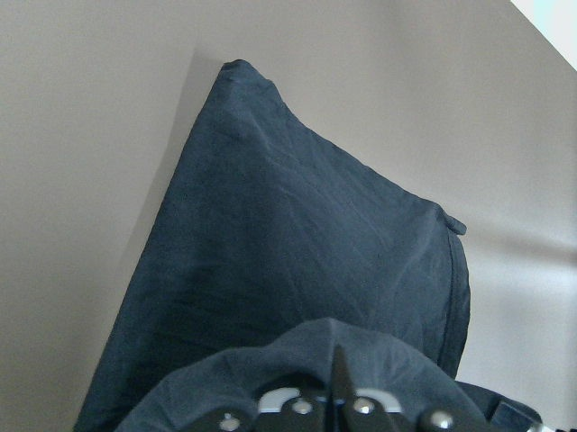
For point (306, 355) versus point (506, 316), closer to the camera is point (306, 355).
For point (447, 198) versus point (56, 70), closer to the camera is point (56, 70).
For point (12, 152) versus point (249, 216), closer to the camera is point (12, 152).
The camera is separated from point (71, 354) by 238 millimetres.
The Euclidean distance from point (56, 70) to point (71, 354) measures 164 millimetres.
